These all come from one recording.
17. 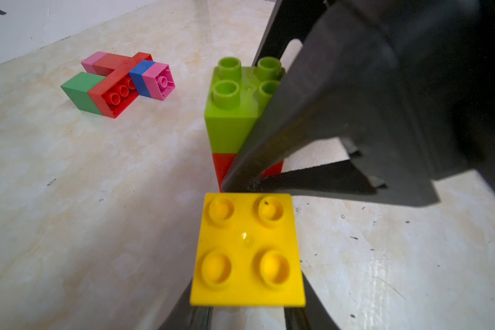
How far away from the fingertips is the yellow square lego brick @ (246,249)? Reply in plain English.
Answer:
Measured from the fingertips, the yellow square lego brick @ (246,249) is 4.1 centimetres away.
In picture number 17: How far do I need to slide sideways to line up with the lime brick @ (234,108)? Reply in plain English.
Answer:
For the fingers to line up with the lime brick @ (234,108), the hand should shift 0.4 centimetres to the left.
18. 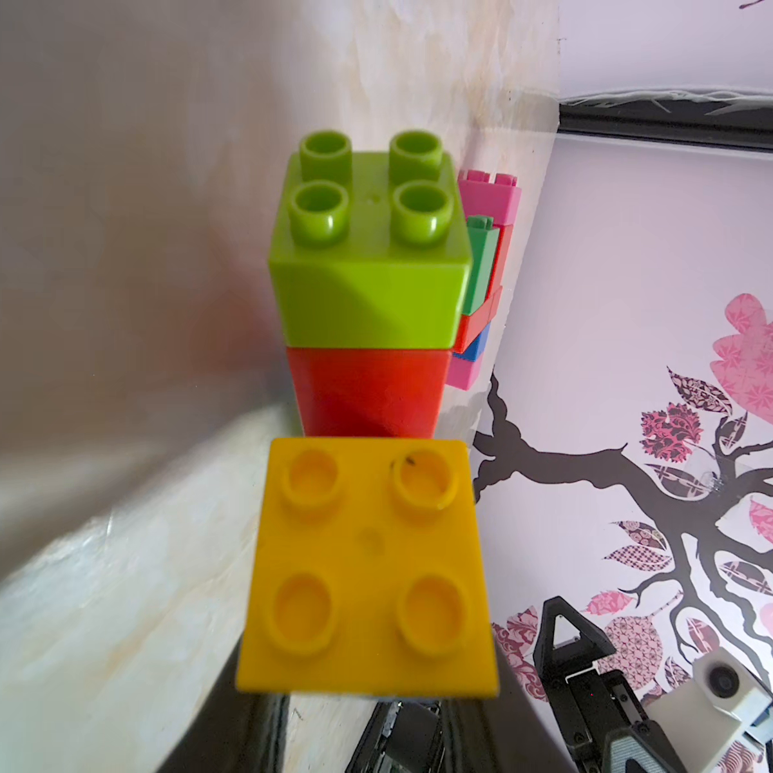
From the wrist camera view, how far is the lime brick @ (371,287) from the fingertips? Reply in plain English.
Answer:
The distance separating the lime brick @ (371,287) from the fingertips is 6.8 centimetres.
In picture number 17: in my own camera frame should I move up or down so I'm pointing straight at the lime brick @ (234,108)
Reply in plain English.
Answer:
Seen from the hand camera, aiming at the lime brick @ (234,108) calls for a shift up.
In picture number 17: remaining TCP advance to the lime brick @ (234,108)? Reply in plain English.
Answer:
Ignoring sideways offset, the lime brick @ (234,108) is ahead of the fingertips along the approach axis by 0.5 centimetres.
